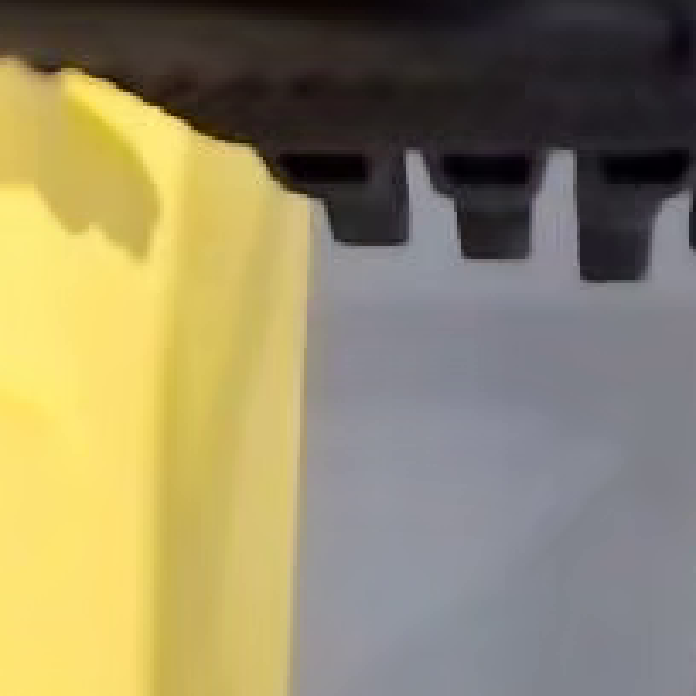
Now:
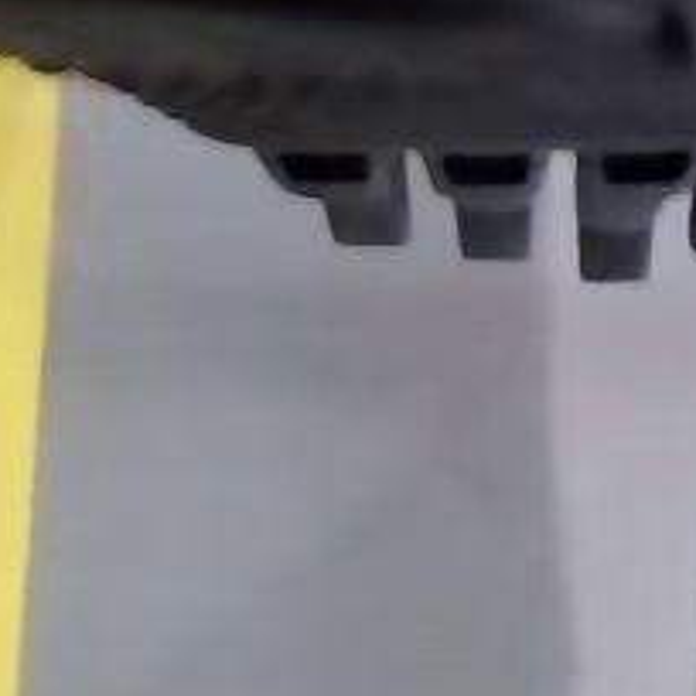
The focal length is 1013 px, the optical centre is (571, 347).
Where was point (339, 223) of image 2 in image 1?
on the gripper
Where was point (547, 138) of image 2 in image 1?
on the gripper
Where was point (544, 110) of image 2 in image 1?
on the gripper
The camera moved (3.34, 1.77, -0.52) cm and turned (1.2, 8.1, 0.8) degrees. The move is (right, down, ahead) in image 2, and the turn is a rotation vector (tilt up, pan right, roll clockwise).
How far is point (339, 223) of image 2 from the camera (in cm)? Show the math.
Same point in image 1: it moves with the camera, so can't triangulate
Estimated depth ≈ 11.6 cm
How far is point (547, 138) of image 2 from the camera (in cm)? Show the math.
Same point in image 1: it moves with the camera, so can't triangulate
Estimated depth ≈ 7.3 cm
